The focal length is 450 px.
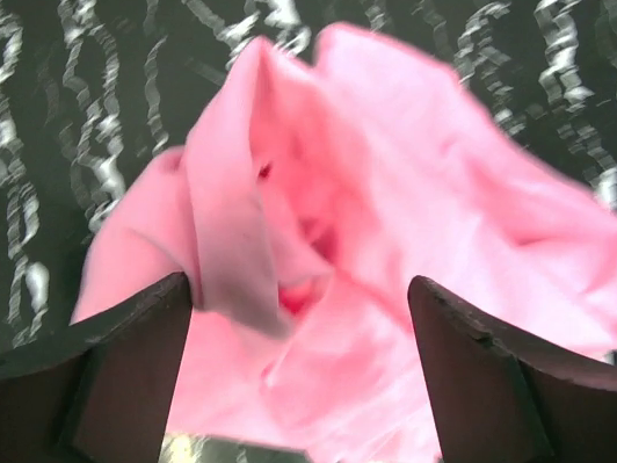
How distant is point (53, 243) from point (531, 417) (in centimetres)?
28.0

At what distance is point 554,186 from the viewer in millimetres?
254

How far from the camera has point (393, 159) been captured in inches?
8.58

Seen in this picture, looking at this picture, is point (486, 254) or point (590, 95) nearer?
point (486, 254)

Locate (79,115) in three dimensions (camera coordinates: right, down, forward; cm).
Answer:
(-14.8, -7.5, 28.9)

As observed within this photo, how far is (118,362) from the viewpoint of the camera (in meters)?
0.09

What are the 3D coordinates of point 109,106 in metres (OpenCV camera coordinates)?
(-0.129, -0.081, 0.291)

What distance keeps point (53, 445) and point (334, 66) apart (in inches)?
9.04

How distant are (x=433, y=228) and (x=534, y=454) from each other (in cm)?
15.0

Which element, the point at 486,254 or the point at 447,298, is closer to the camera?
the point at 447,298

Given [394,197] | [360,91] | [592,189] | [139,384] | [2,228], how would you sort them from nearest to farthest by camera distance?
[139,384] → [394,197] → [360,91] → [2,228] → [592,189]

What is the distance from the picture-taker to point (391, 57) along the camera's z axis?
0.851 feet

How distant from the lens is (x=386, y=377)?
0.735 ft

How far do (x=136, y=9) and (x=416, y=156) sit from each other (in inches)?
8.39

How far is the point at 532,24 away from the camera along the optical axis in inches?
12.38

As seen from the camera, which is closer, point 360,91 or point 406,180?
point 406,180

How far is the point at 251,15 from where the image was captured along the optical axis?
0.31 meters

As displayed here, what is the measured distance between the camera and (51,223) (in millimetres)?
277

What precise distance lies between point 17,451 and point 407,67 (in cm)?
25.5

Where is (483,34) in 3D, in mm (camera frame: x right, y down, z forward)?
(121, -137, 311)

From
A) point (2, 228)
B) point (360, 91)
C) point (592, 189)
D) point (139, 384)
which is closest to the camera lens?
point (139, 384)

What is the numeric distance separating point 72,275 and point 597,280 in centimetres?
29.7

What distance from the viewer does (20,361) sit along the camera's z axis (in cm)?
7.6
